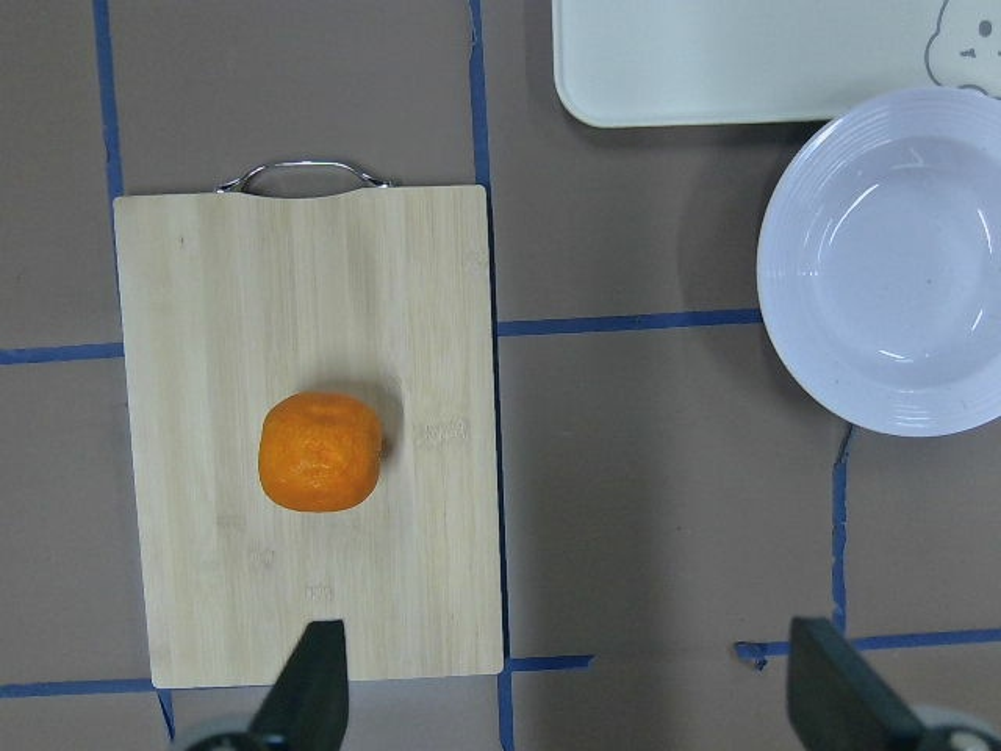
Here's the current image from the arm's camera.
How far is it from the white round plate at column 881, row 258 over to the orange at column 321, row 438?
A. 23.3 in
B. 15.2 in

B

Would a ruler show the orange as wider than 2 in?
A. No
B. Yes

B

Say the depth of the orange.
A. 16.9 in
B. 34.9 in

A

